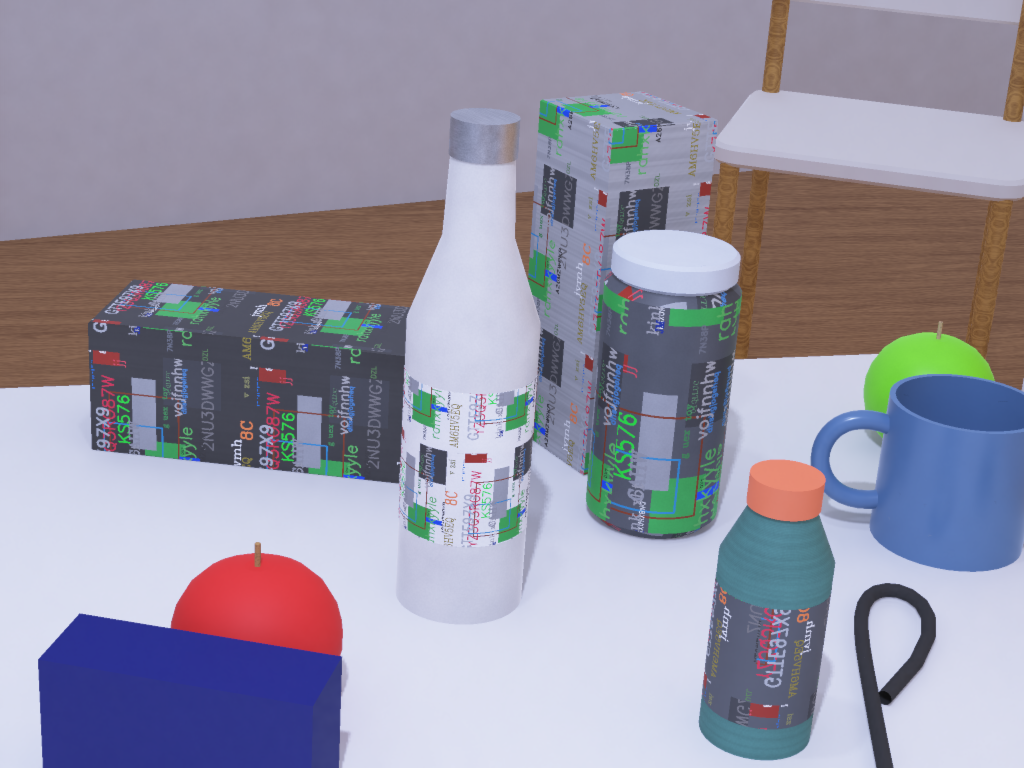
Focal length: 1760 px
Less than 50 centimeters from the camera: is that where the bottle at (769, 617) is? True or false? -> False.
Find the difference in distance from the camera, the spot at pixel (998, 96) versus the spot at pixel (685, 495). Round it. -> 359 centimeters.
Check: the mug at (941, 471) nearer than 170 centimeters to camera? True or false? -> True.
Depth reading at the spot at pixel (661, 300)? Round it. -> 85 centimeters.
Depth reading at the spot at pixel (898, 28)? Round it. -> 425 centimeters.
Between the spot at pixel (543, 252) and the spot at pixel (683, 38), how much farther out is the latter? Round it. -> 298 centimeters.
